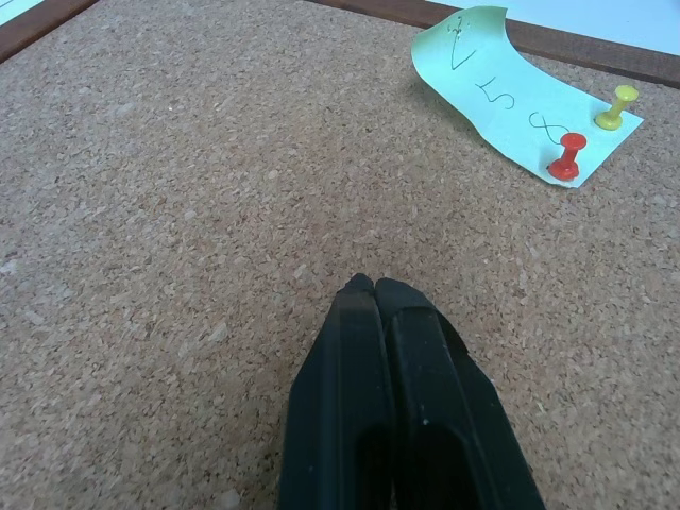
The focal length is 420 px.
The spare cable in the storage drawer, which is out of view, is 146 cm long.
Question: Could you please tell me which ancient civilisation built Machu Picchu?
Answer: The Inca

Question: Is the red pushpin at (567, 158) less than 20 centimetres away from where the picture was taken? Yes or no?
Answer: yes

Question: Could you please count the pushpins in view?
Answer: Two pushpins

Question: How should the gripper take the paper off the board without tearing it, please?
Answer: Pull the pins straight out first, then lift the paper gently by its loose end.

Question: Compare the depth of point (98, 234) and point (371, 143); which is closer to the camera?
Answer: point (98, 234)

Question: I want to know how far point (262, 121) is from the camera.
Answer: 14.2 centimetres

Question: How far into the scene is point (136, 106), counting from the camera?
Answer: 14.6 centimetres

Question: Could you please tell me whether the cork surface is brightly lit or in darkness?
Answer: Brightly lit

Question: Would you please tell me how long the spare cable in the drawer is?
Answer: The spare cable in the drawer is 146 cm long.

